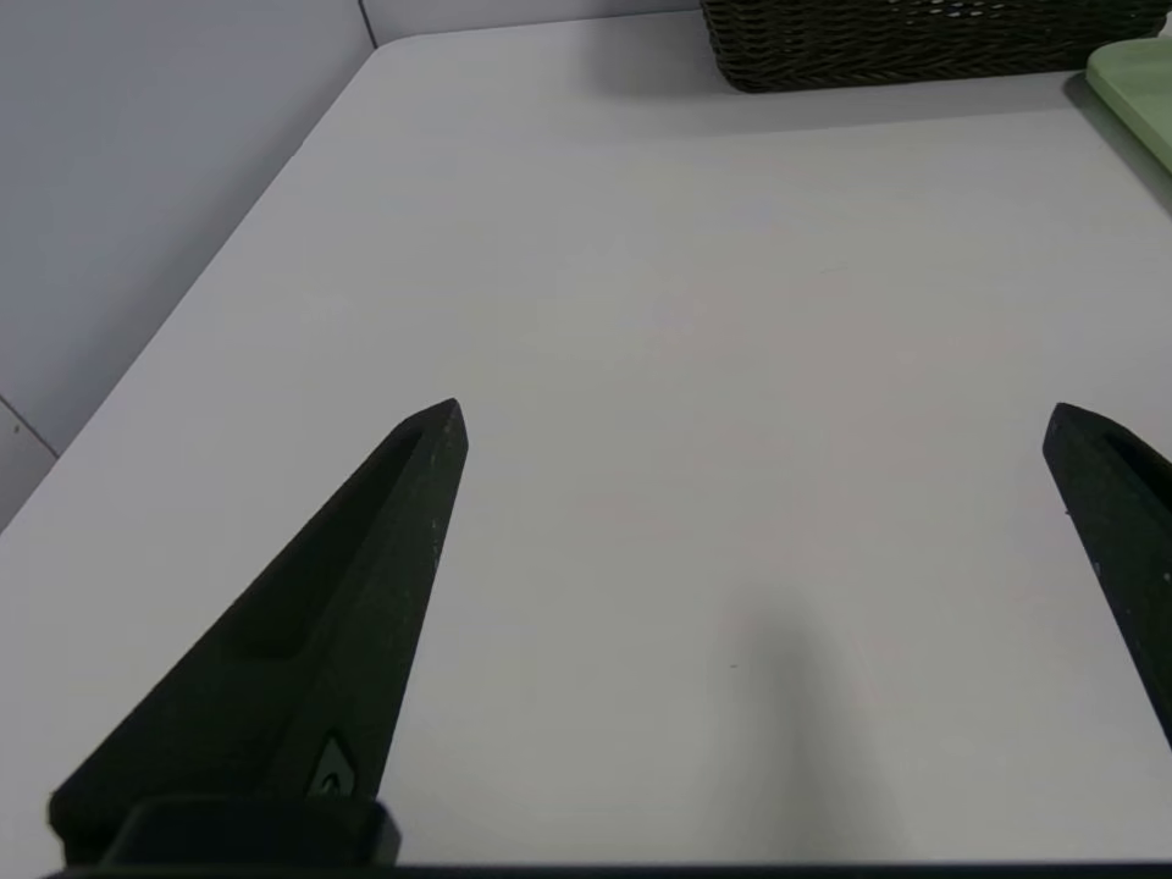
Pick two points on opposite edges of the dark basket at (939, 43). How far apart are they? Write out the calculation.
Physical size: about 20.9 cm
Edge pixels: (712, 47), (1099, 47)
Size in the image = 1099 - 712 = 387 px
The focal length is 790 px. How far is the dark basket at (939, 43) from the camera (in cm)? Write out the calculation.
Distance from the camera = focal length * physical size / size in the image = 790 * 20.9 / 387 = 42.7 cm
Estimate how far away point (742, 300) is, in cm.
30.5
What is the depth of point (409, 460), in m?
0.10
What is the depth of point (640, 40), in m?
0.52
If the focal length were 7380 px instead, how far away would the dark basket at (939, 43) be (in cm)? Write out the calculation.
Distance from the camera = focal length * physical size / size in the image = 7380 * 20.9 / 387 = 398.6 cm
